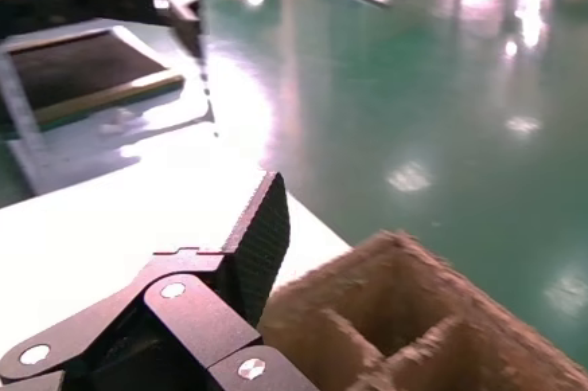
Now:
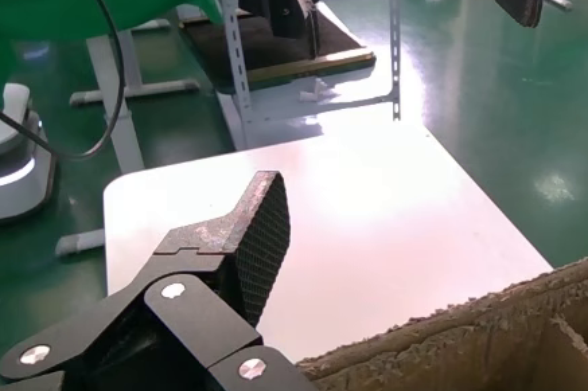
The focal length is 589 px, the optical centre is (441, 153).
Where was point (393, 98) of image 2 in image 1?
[209, 118]
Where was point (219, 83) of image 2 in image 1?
[3, 129]
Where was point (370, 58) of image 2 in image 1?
[178, 80]
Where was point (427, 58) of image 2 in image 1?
[250, 71]
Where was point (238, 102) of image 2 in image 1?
[28, 146]
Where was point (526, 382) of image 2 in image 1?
[315, 374]
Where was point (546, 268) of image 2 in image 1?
hidden
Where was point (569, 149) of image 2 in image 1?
[403, 142]
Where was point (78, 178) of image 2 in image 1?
out of view
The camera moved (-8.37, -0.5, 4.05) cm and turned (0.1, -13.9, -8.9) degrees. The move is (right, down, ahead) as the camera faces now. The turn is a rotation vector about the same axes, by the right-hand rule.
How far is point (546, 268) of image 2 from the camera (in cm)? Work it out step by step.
Match in image 1: hidden, so can't triangulate
Estimated depth ≈ 88.3 cm
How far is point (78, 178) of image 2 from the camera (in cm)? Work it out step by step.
Match in image 1: out of view, so can't triangulate
Estimated depth ≈ 202.4 cm
